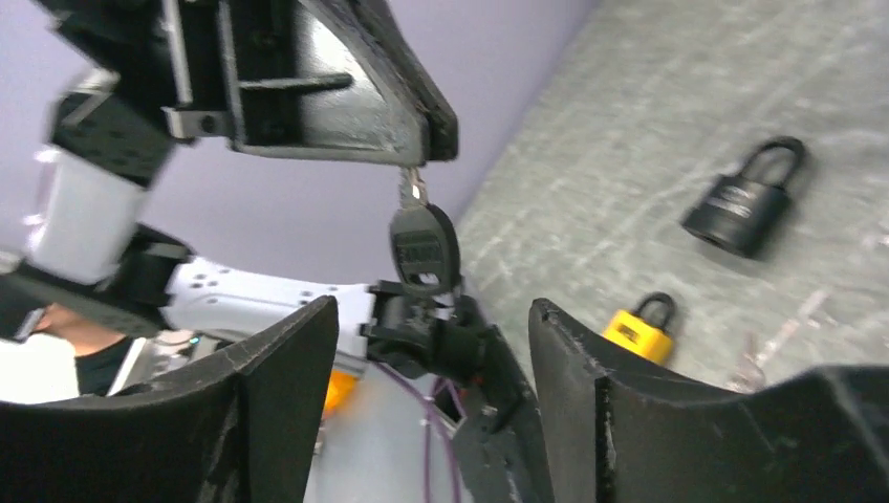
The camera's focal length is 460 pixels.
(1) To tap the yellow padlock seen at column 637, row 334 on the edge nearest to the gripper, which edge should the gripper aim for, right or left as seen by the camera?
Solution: left
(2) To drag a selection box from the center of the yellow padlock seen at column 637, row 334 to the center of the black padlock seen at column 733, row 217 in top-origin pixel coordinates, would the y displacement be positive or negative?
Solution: negative
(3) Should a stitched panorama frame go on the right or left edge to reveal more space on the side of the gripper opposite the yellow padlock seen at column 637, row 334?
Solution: left
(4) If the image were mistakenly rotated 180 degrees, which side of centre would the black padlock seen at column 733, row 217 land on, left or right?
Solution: left
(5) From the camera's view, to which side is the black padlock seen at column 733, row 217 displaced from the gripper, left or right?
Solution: right
